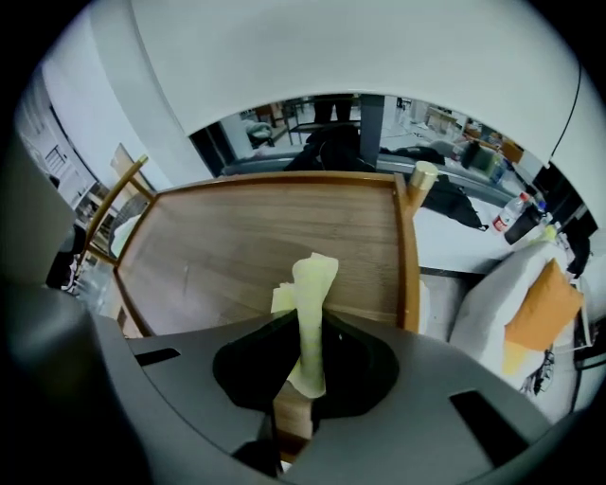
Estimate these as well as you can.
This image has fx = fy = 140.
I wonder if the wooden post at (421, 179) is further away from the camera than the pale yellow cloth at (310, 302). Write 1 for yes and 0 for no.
1
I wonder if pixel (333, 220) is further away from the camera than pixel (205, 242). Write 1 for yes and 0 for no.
0
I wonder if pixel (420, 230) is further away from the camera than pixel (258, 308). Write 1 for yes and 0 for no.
1
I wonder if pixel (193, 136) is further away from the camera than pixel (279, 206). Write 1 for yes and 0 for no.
1
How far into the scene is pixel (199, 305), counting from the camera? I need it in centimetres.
13.7
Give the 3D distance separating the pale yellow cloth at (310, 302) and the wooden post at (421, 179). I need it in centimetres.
15.7
